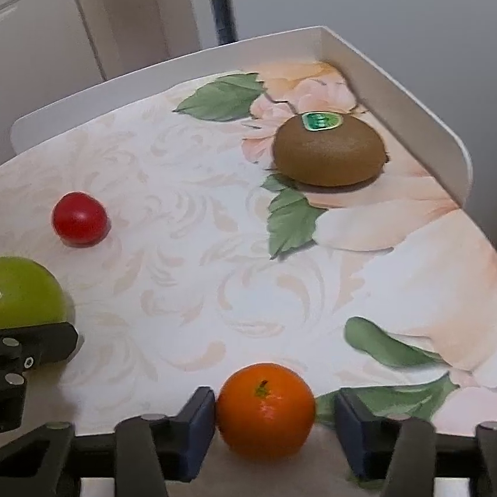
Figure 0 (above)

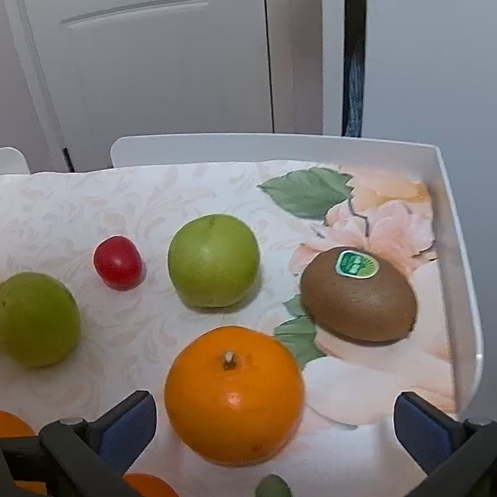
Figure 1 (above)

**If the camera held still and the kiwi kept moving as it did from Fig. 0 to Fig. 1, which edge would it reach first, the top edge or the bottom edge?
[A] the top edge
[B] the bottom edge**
[B] the bottom edge

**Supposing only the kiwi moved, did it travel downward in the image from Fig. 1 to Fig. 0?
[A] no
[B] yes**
[A] no

